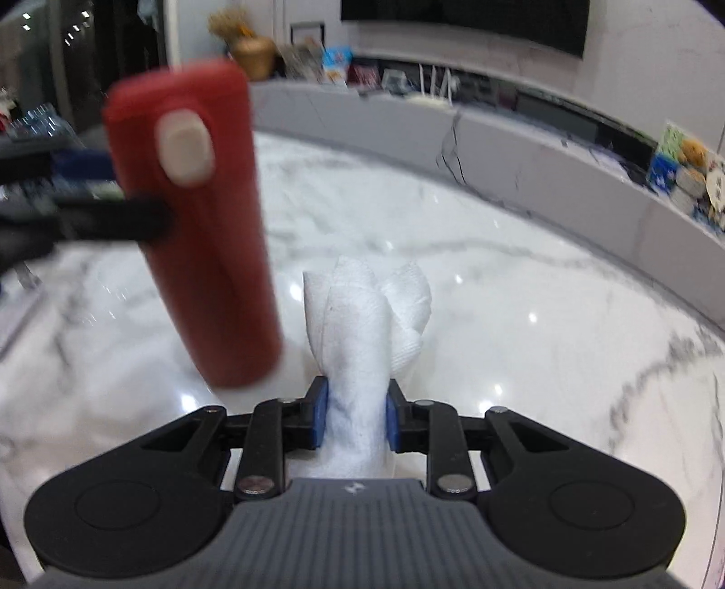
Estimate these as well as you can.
(1) Find a bunched white cloth. Give the pixel, then the depth in centimeters.
Solution: (363,326), 14.0 cm
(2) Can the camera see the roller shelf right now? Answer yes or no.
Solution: no
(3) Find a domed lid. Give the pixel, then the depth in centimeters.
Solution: domed lid not visible
